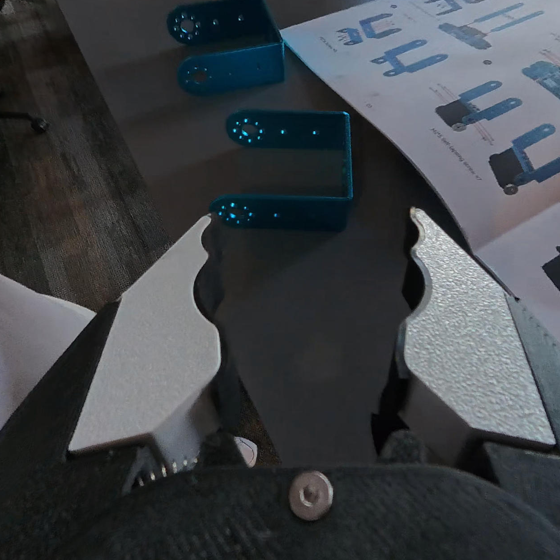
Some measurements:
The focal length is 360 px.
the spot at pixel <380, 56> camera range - 22.0 cm
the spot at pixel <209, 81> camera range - 21.0 cm
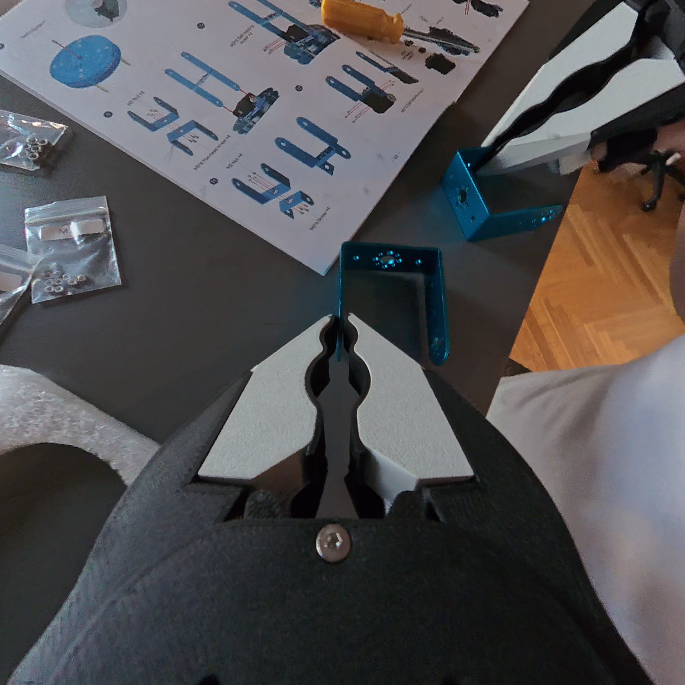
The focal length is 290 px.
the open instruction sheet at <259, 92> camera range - 20.4 cm
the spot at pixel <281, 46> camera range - 21.3 cm
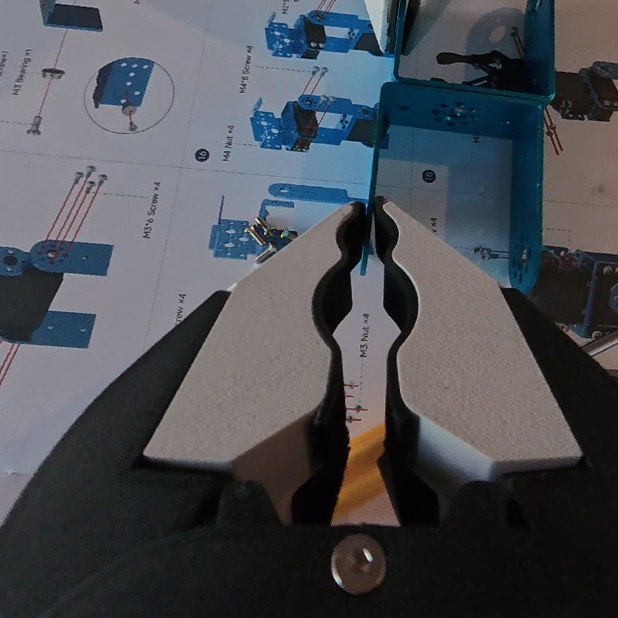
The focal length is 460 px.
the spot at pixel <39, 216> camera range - 17.2 cm
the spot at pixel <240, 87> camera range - 17.2 cm
